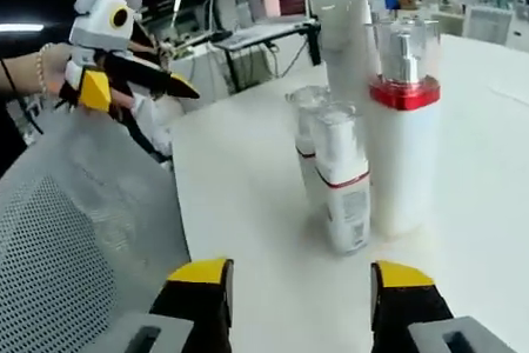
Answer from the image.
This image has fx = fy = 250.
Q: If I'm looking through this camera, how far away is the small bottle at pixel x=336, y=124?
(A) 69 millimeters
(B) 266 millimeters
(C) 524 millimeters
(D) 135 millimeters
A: D
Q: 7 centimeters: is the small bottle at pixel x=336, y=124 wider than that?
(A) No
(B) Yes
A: A
